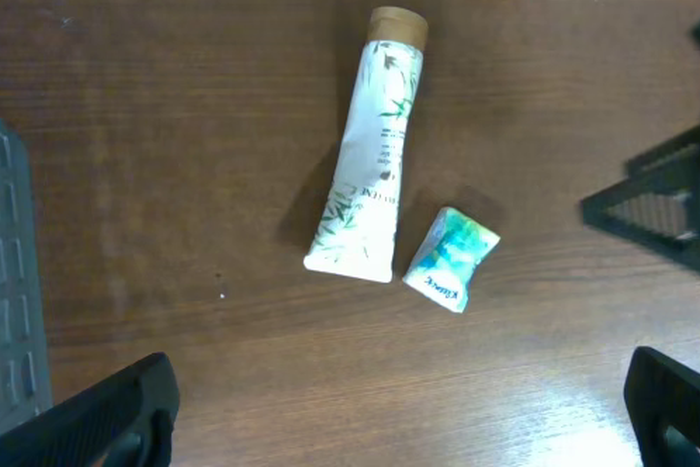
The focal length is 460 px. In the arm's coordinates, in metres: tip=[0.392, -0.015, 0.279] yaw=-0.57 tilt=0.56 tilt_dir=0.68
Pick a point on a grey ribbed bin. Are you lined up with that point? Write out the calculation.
Grey ribbed bin: pixel (2, 377)
Spot straight below the gripper: (334, 280)
Offset right in the image ≈ -0.190 m
Offset up in the image ≈ -0.049 m
Image right, in the arm's axes = (cos(yaw), sin(yaw)) = (cos(-0.57), sin(-0.57)) = (0.842, -0.540)
Image up, in the arm's axes = (-sin(yaw), cos(yaw)) = (0.540, 0.842)
Move = offset right · image right + offset up · image up = -0.190 · (0.842, -0.540) + (-0.049) · (0.540, 0.842) = (-0.186, 0.061) m
Target = tip + move = (0.392, -0.015) + (-0.186, 0.061) = (0.206, 0.046) m
Distance to move = √((-0.186)² + 0.061²) = 0.196 m
Lined up (within 0.02 m)? 0.196 ≥ 0.02, so no
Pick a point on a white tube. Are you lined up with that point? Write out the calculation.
White tube: pixel (352, 251)
Spot straight below the gripper: (334, 280)
Offset right in the image ≈ 0.011 m
Offset up in the image ≈ 0.025 m
Image right, in the arm's axes = (cos(yaw), sin(yaw)) = (cos(-0.57), sin(-0.57)) = (0.842, -0.540)
Image up, in the arm's axes = (-sin(yaw), cos(yaw)) = (0.540, 0.842)
Move = offset right · image right + offset up · image up = 0.011 · (0.842, -0.540) + 0.025 · (0.540, 0.842) = (0.023, 0.015) m
Target = tip + move = (0.392, -0.015) + (0.023, 0.015) = (0.415, 0.000) m
Distance to move = √(0.023² + 0.015²) = 0.027 m
Lined up (within 0.02 m)? 0.027 ≥ 0.02, so no
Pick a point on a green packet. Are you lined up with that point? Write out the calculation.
Green packet: pixel (457, 244)
Spot straight below the gripper: (334, 280)
Offset right in the image ≈ 0.094 m
Offset up in the image ≈ 0.032 m
Image right, in the arm's axes = (cos(yaw), sin(yaw)) = (cos(-0.57), sin(-0.57)) = (0.842, -0.540)
Image up, in the arm's axes = (-sin(yaw), cos(yaw)) = (0.540, 0.842)
Move = offset right · image right + offset up · image up = 0.094 · (0.842, -0.540) + 0.032 · (0.540, 0.842) = (0.096, -0.024) m
Target = tip + move = (0.392, -0.015) + (0.096, -0.024) = (0.488, -0.039) m
Distance to move = √(0.096² + (-0.024)²) = 0.099 m
Lined up (within 0.02 m)? 0.099 ≥ 0.02, so no
